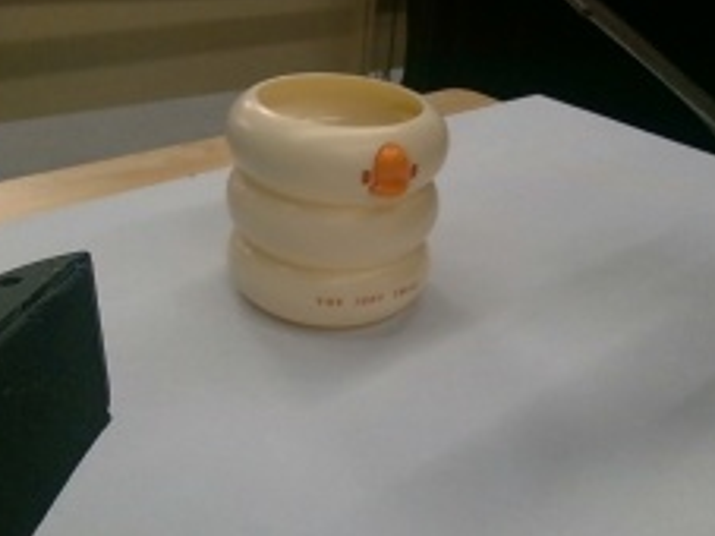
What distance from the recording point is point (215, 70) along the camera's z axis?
1754 millimetres

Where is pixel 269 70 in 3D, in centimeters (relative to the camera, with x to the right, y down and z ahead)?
(-23.7, -53.3, 185.0)

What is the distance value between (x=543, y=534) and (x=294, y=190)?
16.5 centimetres

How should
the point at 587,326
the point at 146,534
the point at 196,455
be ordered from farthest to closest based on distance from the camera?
1. the point at 587,326
2. the point at 196,455
3. the point at 146,534

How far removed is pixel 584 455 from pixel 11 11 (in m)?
1.502

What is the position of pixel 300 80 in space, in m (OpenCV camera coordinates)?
(-0.028, -0.094, 0.343)

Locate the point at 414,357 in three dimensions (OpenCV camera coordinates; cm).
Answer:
(2.7, 4.2, 32.1)

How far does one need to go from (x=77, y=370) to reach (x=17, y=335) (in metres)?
0.013

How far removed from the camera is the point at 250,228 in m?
0.316

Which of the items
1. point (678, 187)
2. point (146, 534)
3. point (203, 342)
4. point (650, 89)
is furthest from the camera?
point (650, 89)

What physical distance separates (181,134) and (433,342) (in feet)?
6.208

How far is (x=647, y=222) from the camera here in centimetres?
46.4

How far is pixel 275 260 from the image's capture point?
317mm

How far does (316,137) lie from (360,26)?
178.4cm

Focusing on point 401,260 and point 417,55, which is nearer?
point 401,260

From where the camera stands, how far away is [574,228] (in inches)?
17.63

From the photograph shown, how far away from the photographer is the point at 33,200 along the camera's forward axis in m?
0.463

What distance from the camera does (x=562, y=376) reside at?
1.040ft

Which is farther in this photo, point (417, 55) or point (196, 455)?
point (417, 55)

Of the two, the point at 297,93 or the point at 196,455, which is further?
the point at 297,93

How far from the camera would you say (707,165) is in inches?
21.93

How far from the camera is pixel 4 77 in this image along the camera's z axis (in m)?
1.450

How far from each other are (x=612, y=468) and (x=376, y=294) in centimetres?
12.5
